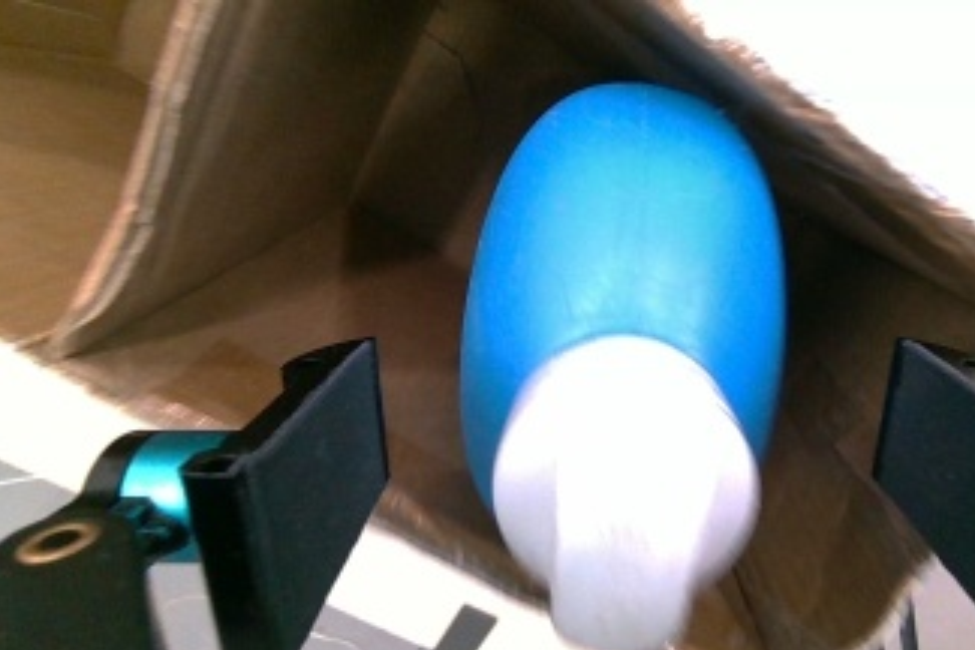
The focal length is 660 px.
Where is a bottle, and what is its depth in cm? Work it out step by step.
Position in the image: (624, 308)
Edges: (463, 345), (776, 389)
Apparent size = √((776 - 463)² + (389 - 345)²) = 316 px
Real size ≈ 4.7 cm
Depth = focal length · real size / apparent size = 660 · 4.7 / 316 = 9.8 cm
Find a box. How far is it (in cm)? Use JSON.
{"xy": [332, 112], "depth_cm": 18.2}
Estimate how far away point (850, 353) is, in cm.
17.9
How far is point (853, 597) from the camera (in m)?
0.14
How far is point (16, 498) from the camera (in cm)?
32.0
